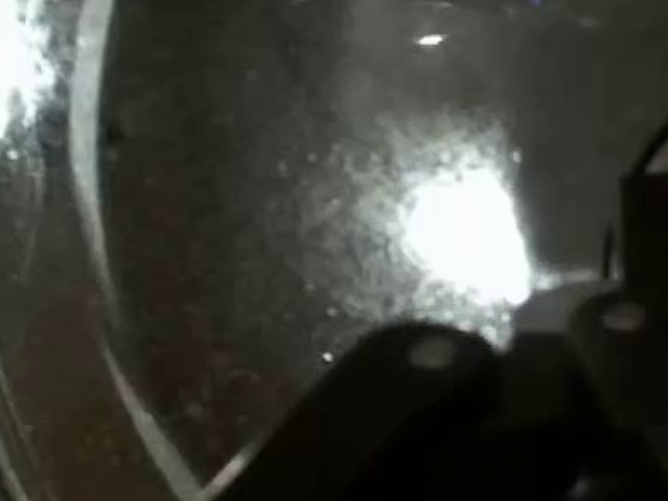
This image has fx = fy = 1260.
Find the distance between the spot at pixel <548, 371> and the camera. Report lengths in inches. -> 4.9 inches
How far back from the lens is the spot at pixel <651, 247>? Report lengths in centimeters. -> 13.9 centimeters
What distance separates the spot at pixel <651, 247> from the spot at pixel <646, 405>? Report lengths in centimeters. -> 3.9 centimeters
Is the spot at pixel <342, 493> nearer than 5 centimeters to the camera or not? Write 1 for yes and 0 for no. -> 0
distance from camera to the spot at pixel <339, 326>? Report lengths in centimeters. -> 27.1 centimeters
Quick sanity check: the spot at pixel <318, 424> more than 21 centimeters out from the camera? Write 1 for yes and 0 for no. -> 0
